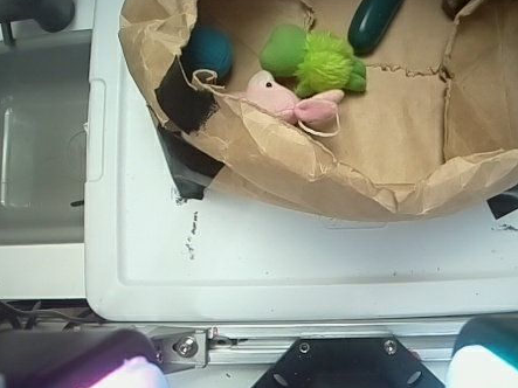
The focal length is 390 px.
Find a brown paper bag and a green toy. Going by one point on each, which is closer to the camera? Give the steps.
Brown paper bag: pixel (451, 123), depth: about 28.5 cm
Green toy: pixel (317, 59), depth: about 25.6 cm
Comparison: 25.6 < 28.5
Closer: green toy
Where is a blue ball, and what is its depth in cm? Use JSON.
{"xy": [208, 50], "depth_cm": 26.4}
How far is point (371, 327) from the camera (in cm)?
27.7
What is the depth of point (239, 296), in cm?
28.1
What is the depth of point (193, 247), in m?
0.29
